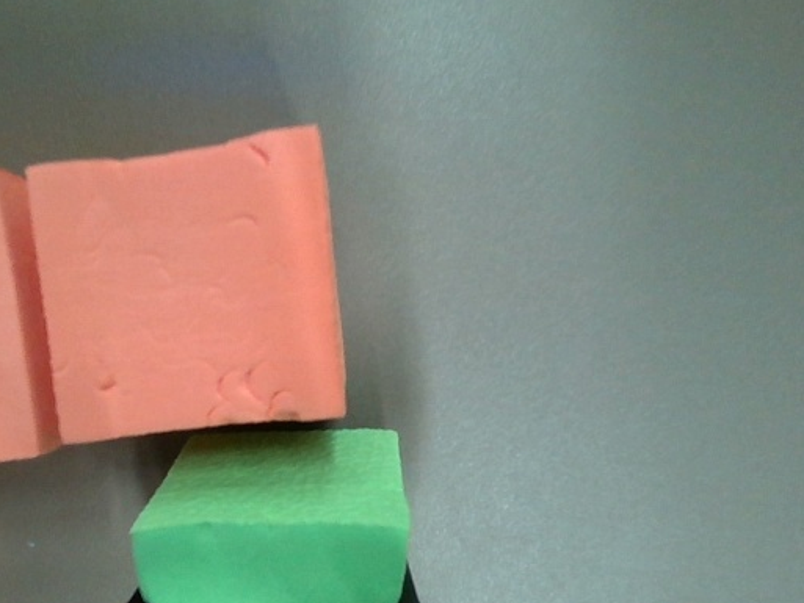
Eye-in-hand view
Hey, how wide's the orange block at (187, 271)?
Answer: 0.060 metres.
